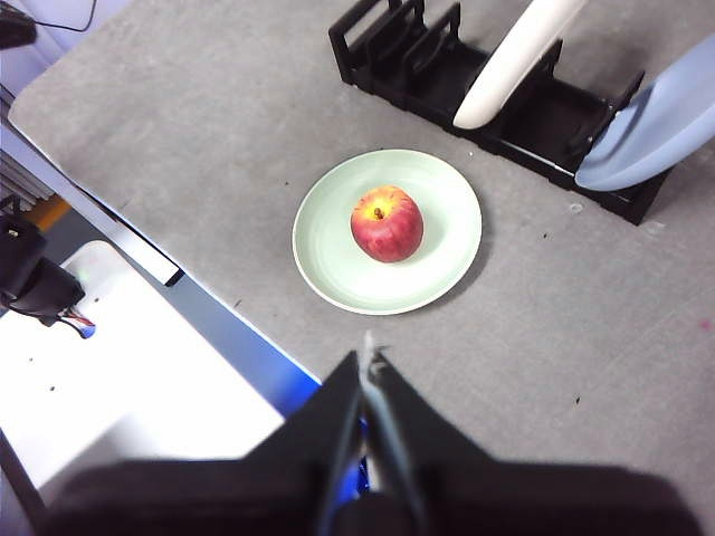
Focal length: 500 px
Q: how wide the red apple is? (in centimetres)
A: 7.4 cm
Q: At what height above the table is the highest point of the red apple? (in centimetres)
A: 7.0 cm
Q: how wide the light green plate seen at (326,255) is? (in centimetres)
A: 19.7 cm
